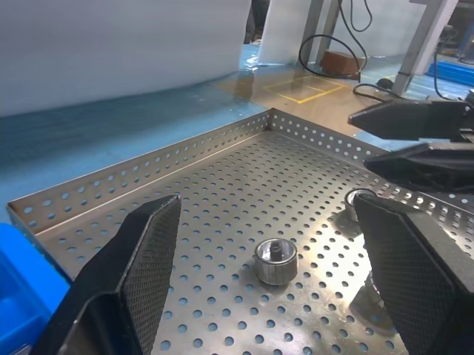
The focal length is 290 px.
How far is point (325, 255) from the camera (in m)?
0.273
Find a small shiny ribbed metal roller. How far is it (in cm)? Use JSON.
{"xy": [275, 266], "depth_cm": 22.9}
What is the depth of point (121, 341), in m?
0.062
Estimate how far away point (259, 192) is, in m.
0.350
